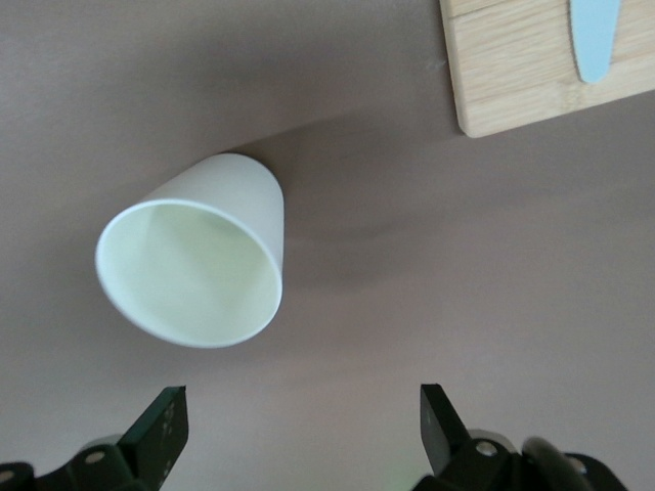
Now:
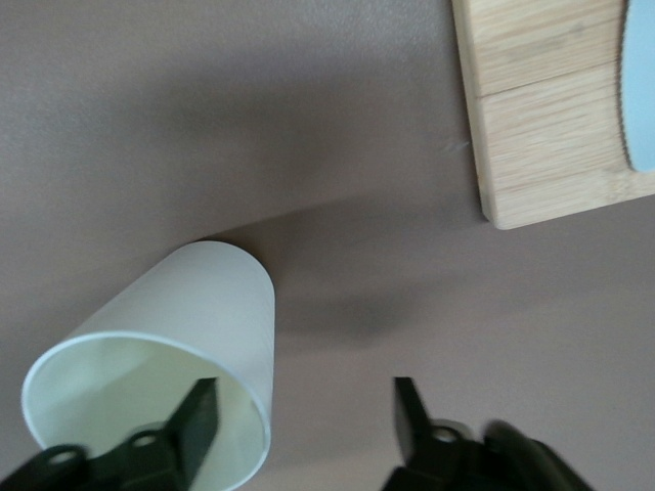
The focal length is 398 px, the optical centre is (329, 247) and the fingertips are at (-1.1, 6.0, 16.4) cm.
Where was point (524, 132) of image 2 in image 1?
[490, 49]
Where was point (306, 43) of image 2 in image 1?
out of view
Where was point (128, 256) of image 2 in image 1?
[161, 169]
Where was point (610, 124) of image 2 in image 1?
[562, 40]
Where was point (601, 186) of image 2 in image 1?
[556, 97]
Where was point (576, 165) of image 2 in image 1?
[534, 78]
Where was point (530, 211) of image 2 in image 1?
[496, 120]
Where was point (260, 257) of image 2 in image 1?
[271, 167]
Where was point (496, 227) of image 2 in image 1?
[469, 136]
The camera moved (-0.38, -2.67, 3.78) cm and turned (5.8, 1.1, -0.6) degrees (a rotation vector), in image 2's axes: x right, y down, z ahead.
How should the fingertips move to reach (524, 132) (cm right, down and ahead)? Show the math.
Same point in image 1: (490, 49)
Lens distortion: small
Corrected for the turn = (490, 49) rotated by (-5.8, -1.1, 0.6) degrees = (476, 100)
Parallax in x = 476 - 524 = -48 px
Pixels from centre = 476 - 329 = 147 px
Depth = (focal length · move right - pixels from centre · move ahead) / parallax = (398 · (-0.38) - 147 · 3.78) / (-48) = (-151.24 - 555.66) / (-48) = -706.9 / (-48) = 14.7 cm
Right of the camera = (x - centre x) · depth / focal length = (524 - 329) · 14.7 / 398 = 7.2 cm
Down from the camera = (y - centre y) · depth / focal length = (132 - 247) · 14.7 / 398 = -4.2 cm
Offset = (right, down, depth) - fingertips = (7.2, -4.2, 14.7) - (-1.1, 6.0, 16.4) = (8.3, -10.2, -1.7) cm
Between the fingers? no
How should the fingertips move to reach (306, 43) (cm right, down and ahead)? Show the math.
Same point in image 1: out of view, so can't triangulate
Depth by eye ≈ 14.7 cm
Right of the camera = (x - centre x) · depth / focal length = (306 - 329) · 14.7 / 398 = -0.8 cm
Down from the camera = (y - centre y) · depth / focal length = (43 - 247) · 14.7 / 398 = -7.5 cm
Offset = (right, down, depth) - fingertips = (-0.8, -7.5, 14.7) - (-1.1, 6.0, 16.4) = (0.3, -13.5, -1.7) cm
Between the fingers? no
